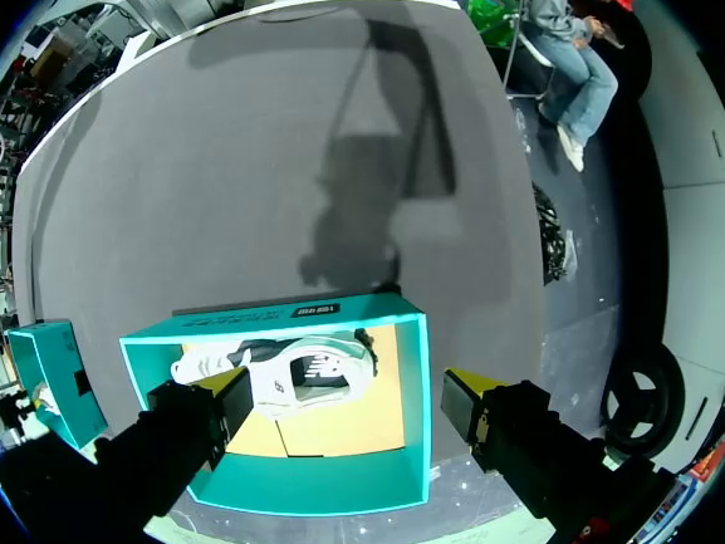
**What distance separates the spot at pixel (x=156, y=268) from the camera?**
354 millimetres

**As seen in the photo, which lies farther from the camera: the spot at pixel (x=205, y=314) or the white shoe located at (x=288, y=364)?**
The spot at pixel (x=205, y=314)

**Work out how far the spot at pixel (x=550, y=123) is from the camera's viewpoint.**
1192 millimetres

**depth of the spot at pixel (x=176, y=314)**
362 millimetres

